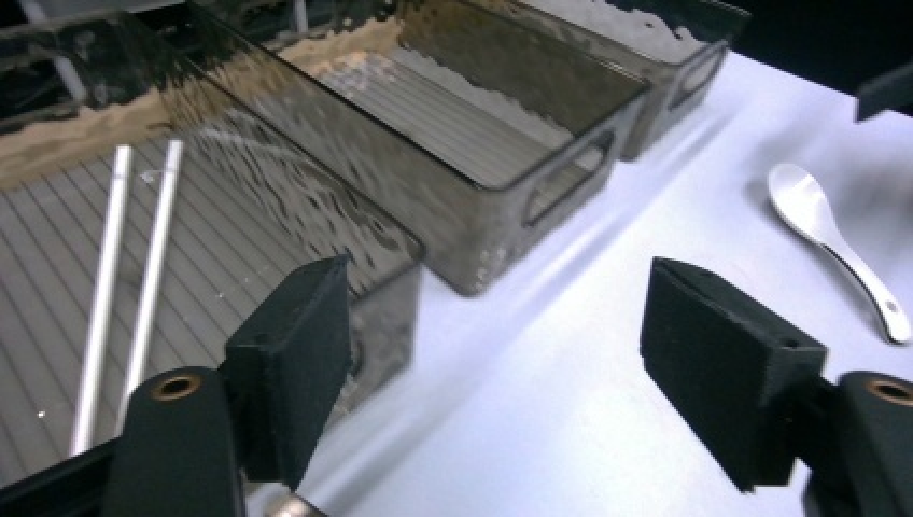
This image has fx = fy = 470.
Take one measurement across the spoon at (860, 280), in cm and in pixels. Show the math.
Real size ≈ 13.2 cm
Edge pixels: (775, 167), (906, 341)
Size in pixels = sqrt((906 - 775)^2 + (341 - 167)^2) = 218 px
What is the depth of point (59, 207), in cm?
26.4
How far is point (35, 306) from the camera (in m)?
0.223
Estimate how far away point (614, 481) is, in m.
0.199
